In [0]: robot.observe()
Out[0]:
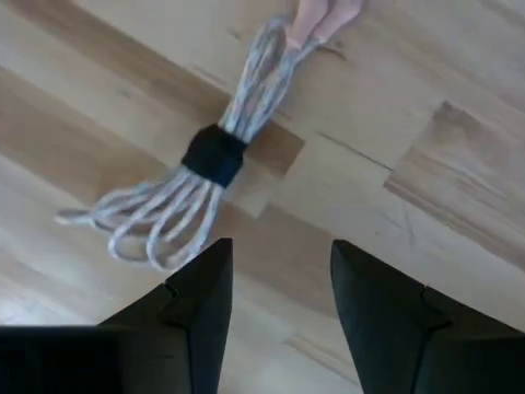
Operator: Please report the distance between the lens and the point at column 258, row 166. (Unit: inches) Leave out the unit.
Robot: 6.9
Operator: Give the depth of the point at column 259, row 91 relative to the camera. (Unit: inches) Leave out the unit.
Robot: 6.4
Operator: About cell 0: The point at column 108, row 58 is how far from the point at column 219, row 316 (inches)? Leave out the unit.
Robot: 5.7
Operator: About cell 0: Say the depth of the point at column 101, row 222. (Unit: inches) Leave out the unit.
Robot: 7.8
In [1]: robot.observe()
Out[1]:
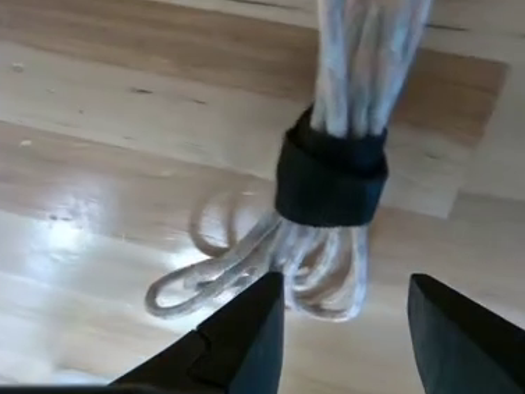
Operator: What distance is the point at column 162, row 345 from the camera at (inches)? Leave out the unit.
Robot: 9.2
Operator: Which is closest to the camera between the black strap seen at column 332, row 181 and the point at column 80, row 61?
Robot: black strap seen at column 332, row 181
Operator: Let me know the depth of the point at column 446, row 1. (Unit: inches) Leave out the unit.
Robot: 3.4
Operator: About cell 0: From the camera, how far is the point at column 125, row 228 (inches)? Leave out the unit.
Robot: 7.8
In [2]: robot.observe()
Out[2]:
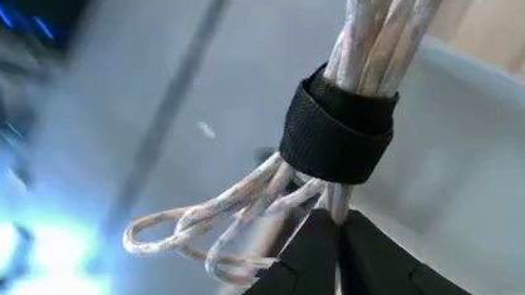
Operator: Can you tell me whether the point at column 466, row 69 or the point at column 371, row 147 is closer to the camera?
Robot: point at column 371, row 147
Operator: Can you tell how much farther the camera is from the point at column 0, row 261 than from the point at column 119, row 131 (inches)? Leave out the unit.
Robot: 22.2
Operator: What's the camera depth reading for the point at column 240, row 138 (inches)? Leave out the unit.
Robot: 63.7
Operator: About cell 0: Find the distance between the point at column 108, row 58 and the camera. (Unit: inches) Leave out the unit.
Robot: 6.7
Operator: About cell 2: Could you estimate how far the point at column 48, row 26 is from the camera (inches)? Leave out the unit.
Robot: 92.8
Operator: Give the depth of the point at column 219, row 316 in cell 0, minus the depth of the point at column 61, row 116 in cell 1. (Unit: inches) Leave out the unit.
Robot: -2.5
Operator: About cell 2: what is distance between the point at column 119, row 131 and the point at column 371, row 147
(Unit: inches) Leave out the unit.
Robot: 85.2
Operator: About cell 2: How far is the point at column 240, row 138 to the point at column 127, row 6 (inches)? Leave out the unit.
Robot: 45.2
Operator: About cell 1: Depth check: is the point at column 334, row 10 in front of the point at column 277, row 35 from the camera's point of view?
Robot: Yes.
